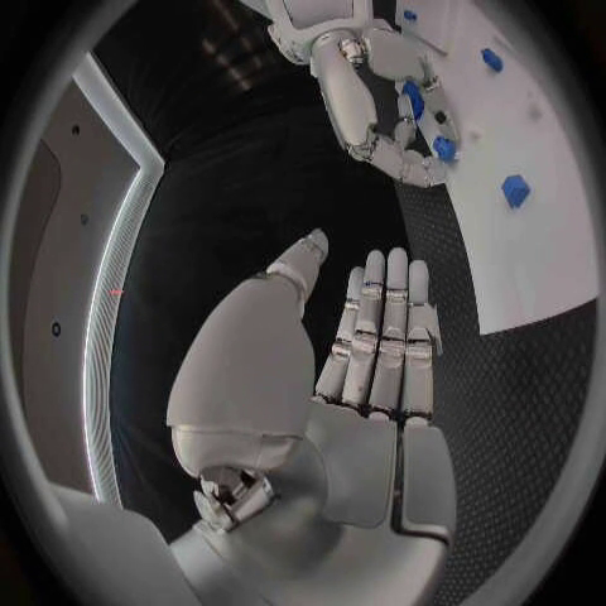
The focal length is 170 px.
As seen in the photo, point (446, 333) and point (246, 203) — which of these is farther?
point (246, 203)

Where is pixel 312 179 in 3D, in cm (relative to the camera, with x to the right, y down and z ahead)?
(3.6, -54.9, 86.8)

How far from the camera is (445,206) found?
0.178 meters

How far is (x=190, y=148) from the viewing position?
131.1cm

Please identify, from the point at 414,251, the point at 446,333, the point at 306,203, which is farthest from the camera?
the point at 306,203

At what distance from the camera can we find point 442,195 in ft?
0.585

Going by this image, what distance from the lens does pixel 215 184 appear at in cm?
103.3

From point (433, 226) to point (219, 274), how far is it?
0.881m

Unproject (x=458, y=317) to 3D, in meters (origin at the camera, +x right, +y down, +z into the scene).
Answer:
(0.189, 0.014, 0.164)

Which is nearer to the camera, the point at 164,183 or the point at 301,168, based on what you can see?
the point at 301,168

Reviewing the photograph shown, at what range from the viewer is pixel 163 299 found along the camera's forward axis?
0.857m

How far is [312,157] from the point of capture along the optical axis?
3.015 feet

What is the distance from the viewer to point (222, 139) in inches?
47.86

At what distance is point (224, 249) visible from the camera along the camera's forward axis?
2.795 feet

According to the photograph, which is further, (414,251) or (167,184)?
(167,184)

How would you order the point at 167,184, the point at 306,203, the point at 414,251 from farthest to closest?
the point at 167,184, the point at 306,203, the point at 414,251

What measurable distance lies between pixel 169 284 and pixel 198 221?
0.376 metres

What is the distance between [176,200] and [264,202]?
923 mm

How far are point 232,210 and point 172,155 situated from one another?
1422 millimetres

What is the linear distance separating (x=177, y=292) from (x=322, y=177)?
98.0cm

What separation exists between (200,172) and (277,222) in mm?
982

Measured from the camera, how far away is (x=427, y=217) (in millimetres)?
225

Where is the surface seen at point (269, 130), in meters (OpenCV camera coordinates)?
(-0.288, -1.096, 1.092)
